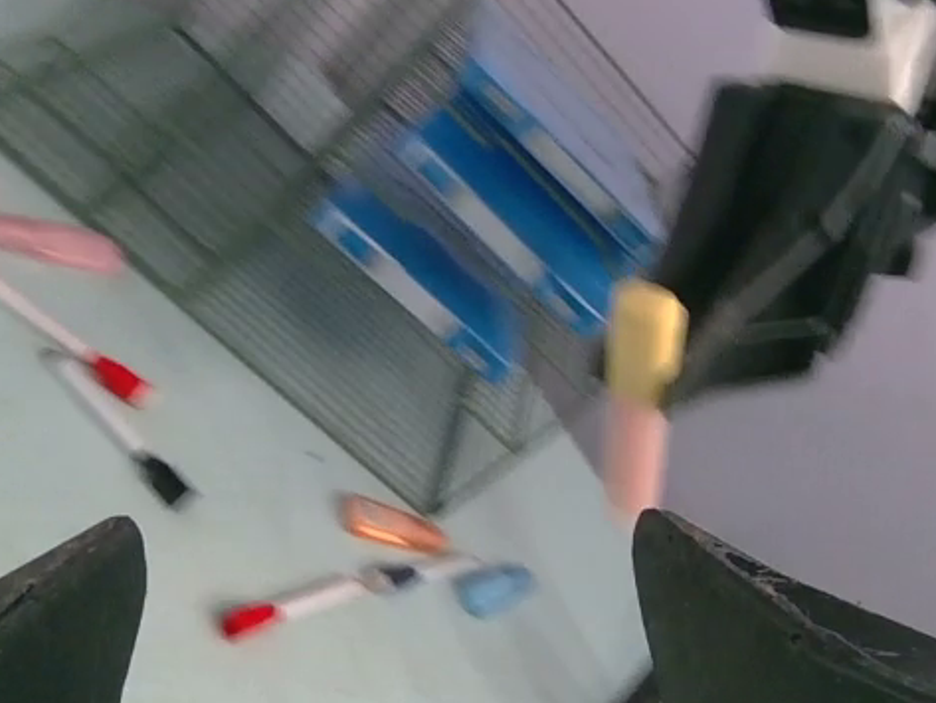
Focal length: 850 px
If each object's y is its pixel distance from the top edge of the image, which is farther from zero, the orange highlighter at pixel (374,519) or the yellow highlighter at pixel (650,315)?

the orange highlighter

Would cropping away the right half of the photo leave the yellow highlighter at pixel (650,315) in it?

no

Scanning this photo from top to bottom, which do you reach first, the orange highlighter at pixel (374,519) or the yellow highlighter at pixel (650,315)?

the yellow highlighter

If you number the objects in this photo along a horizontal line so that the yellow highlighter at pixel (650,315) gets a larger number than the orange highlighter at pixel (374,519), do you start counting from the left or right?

left

